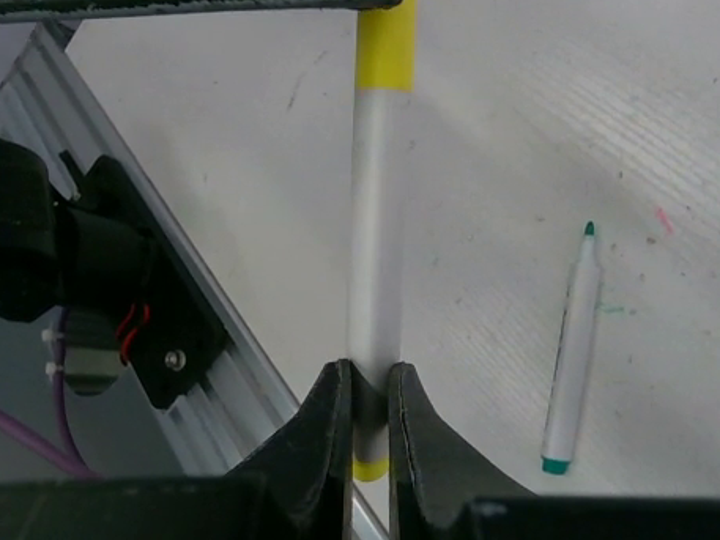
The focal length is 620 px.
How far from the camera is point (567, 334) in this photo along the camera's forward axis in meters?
0.27

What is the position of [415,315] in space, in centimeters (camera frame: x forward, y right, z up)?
(32.0, 2.9, -2.4)

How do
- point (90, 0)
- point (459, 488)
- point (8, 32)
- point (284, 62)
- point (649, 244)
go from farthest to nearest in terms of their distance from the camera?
point (8, 32)
point (284, 62)
point (649, 244)
point (90, 0)
point (459, 488)

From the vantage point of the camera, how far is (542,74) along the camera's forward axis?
0.999 ft

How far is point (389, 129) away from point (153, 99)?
0.40 meters

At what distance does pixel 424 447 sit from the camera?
0.304 feet

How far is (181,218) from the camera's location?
433 mm

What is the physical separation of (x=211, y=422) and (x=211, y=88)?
229mm

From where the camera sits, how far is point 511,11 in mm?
320

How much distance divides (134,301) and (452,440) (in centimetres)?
35.5

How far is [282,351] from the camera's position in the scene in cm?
36.3

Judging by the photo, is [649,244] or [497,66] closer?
[649,244]

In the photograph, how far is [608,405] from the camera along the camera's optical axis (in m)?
0.26

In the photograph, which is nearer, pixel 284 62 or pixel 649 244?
pixel 649 244

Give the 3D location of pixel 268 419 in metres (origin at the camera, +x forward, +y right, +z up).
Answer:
(0.356, -0.052, -0.086)

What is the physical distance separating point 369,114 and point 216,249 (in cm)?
29.5

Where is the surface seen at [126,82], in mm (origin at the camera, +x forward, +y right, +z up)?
(499, -186, 149)

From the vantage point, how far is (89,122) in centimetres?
51.7

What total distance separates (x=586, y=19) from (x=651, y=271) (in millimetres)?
128

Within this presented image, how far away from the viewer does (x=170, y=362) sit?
0.39 m

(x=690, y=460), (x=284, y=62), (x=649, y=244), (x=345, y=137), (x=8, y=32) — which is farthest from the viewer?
(x=8, y=32)

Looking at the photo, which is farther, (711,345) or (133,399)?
(133,399)

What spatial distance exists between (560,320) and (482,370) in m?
0.04
